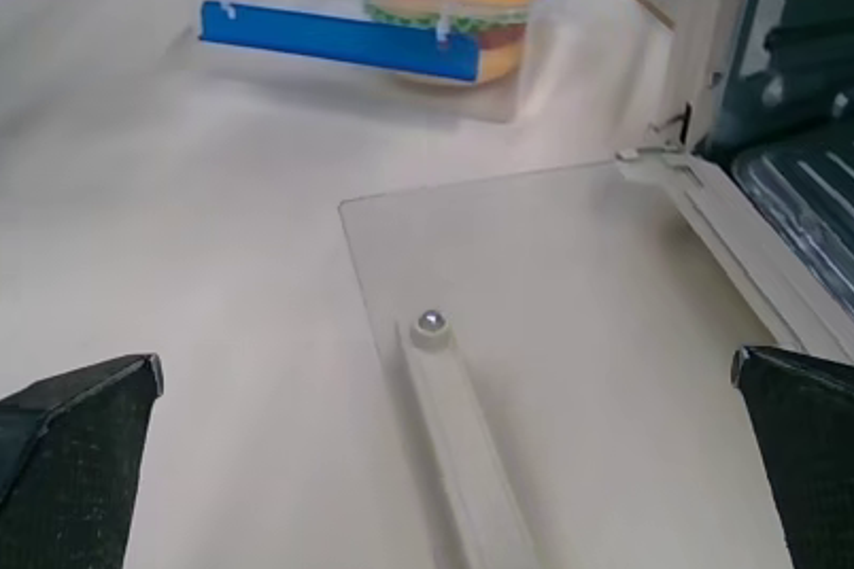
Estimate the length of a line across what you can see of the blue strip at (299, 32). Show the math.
True size ≈ 13.7 cm
Endpoints: (200, 17), (479, 60)
Size in pixels = √((479 − 200)² + (60 − 17)²) = 282 px
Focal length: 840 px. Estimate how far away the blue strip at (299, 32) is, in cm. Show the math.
Depth = focal length × true size / size in pixels = 840 × 13.7 / 282 = 40.8 cm
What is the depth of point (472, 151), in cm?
40.8
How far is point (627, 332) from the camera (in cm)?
32.4
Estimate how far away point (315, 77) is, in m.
0.446
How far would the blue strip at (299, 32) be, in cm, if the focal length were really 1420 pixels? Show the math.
Depth = focal length × true size / size in pixels = 1420 × 13.7 / 282 = 69.0 cm
